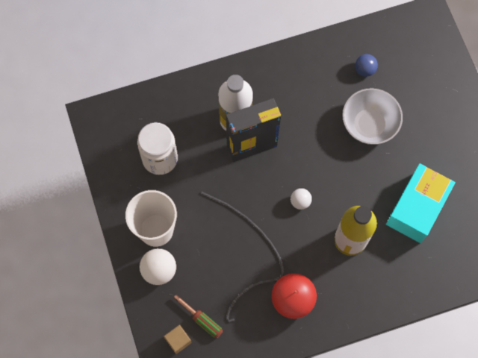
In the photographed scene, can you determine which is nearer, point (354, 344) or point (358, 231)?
point (358, 231)

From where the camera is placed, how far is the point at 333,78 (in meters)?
1.84

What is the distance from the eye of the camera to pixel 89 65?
8.417 feet

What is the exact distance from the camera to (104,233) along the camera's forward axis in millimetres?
1745

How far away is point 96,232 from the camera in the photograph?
2418mm

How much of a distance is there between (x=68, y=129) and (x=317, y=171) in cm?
96.1

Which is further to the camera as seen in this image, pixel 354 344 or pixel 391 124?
pixel 354 344

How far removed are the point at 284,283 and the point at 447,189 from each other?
0.36 metres

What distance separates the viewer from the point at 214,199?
1762 mm

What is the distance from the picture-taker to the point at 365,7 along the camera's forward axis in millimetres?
2624

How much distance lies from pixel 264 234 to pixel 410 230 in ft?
0.90

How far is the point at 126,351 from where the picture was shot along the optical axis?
91.47 inches

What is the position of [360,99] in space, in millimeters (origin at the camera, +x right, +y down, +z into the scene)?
(240, -157, 1806)

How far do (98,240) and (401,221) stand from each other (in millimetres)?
989

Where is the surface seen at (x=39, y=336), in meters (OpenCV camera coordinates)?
(-0.511, 0.404, 2.334)

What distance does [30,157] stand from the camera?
8.140 feet
